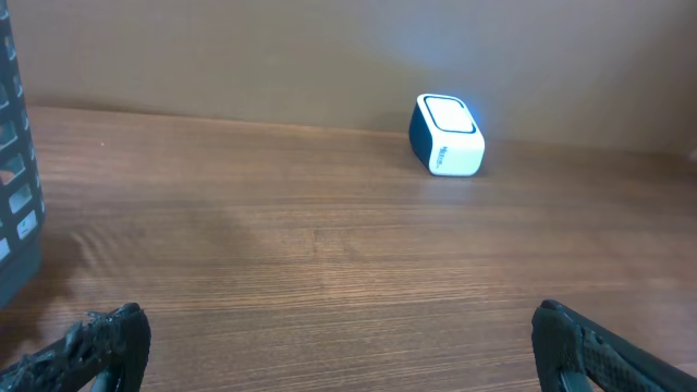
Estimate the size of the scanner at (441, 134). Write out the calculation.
Physical size: about 11.4 cm
Endpoints: (408, 133), (482, 137)
Size in the image = sqrt((482 - 408)^2 + (137 - 133)^2) = 74 px
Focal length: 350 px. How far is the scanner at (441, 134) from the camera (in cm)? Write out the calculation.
Depth = focal length * physical size / size in the image = 350 * 11.4 / 74 = 53.9 cm
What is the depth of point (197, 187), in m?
0.409
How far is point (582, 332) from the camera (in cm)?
7.6
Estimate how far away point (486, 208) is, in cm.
47.6
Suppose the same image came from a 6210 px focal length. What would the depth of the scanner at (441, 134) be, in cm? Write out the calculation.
Depth = focal length * physical size / size in the image = 6210 * 11.4 / 74 = 956.7 cm
